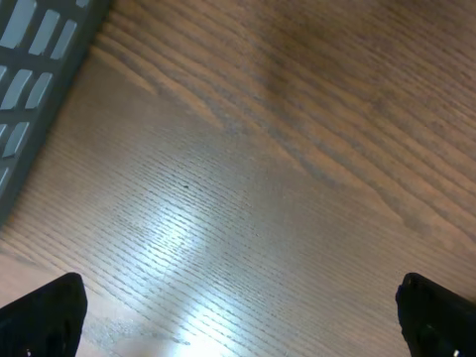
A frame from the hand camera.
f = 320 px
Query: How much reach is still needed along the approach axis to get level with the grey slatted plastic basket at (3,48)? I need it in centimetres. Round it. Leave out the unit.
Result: 9
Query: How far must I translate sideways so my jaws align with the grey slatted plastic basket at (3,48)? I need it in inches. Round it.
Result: 4 left
